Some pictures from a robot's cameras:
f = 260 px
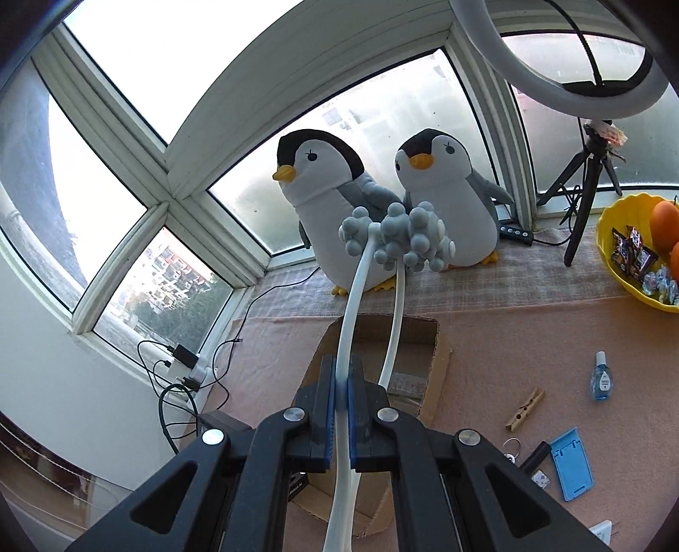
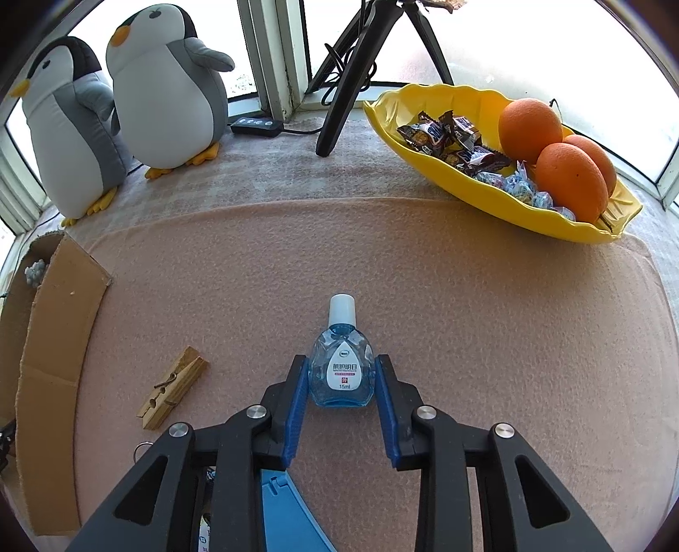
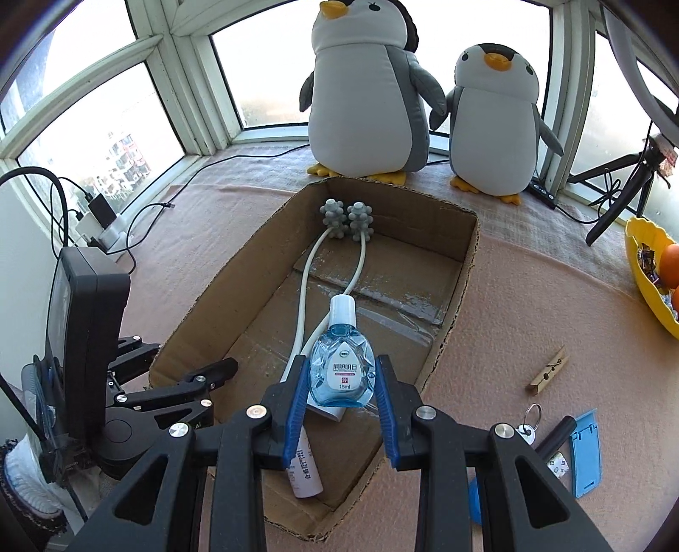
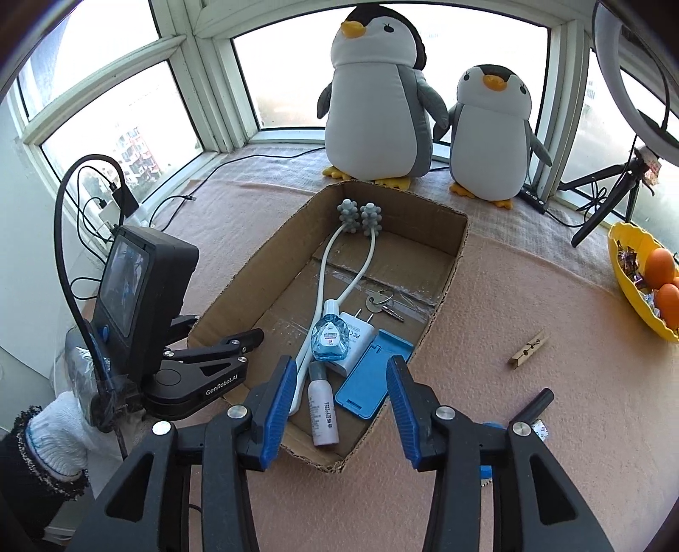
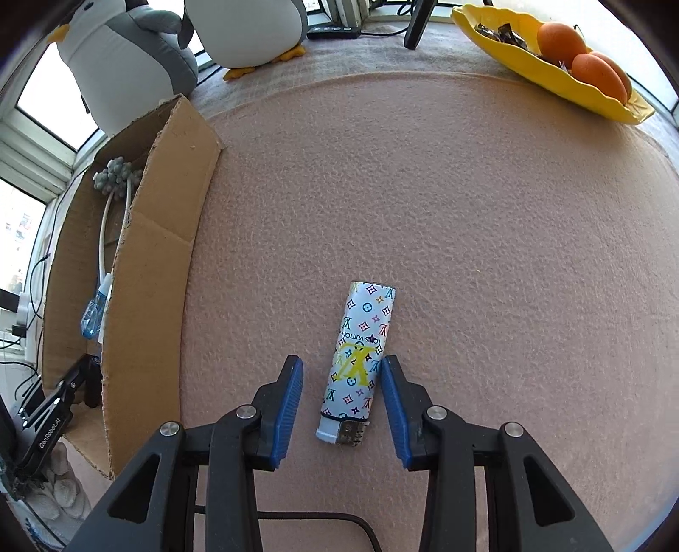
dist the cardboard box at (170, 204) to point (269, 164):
7.4 cm
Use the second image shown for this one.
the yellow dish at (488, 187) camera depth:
11.0 cm
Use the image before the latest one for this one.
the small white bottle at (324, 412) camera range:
19.1 cm
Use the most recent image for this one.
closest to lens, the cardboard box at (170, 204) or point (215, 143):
The cardboard box at (170, 204)
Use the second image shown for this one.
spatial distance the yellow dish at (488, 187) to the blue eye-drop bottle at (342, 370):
11.4 cm
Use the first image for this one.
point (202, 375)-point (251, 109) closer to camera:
Point (251, 109)
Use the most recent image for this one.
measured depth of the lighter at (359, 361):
11.6 cm
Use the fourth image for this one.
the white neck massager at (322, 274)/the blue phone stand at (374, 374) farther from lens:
The white neck massager
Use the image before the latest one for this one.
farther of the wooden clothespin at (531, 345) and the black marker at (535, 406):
The wooden clothespin
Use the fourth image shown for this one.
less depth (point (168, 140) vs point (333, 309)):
Point (333, 309)
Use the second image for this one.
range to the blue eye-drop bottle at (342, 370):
10.6 cm
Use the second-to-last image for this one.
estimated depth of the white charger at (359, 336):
22.0 cm
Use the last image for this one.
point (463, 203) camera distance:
13.4 cm
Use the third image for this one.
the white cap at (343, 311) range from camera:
12.8 cm
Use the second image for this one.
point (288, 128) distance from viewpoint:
24.5 cm
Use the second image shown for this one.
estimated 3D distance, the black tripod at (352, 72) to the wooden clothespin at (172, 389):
25.2 cm
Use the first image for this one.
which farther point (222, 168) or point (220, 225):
Point (220, 225)
